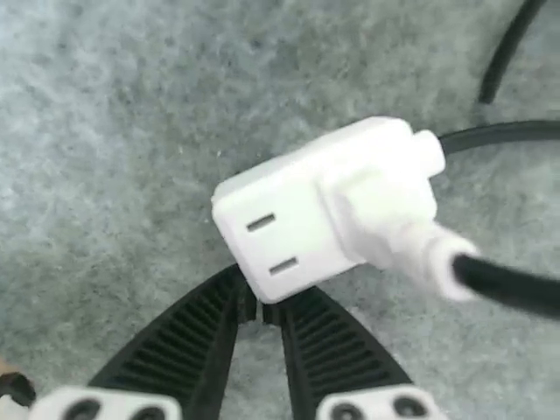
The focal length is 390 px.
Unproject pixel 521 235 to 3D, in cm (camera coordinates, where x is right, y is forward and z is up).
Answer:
(6.7, 11.4, -0.7)

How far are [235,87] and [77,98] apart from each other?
0.041m

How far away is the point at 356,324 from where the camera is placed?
0.097 m

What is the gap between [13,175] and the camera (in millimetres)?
109

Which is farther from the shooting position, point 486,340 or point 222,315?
point 486,340

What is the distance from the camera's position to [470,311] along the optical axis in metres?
0.124

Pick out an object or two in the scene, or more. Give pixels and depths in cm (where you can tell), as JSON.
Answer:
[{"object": "white outlet socket", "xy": [297, 227], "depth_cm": 8.8}, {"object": "black cord", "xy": [516, 284]}]

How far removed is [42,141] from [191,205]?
0.042m

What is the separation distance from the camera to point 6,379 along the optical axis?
13.8 cm

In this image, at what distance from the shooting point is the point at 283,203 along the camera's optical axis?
3.37 inches

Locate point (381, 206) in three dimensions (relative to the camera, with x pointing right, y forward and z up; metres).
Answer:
(0.019, 0.080, 0.001)

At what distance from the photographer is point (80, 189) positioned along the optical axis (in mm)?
110

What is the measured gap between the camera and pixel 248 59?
3.84 inches

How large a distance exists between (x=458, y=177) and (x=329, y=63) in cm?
4.6

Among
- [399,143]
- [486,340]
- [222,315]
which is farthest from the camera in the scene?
[486,340]

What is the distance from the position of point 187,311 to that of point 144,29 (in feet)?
0.230

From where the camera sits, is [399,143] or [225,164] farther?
[225,164]

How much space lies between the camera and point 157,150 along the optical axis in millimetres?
106
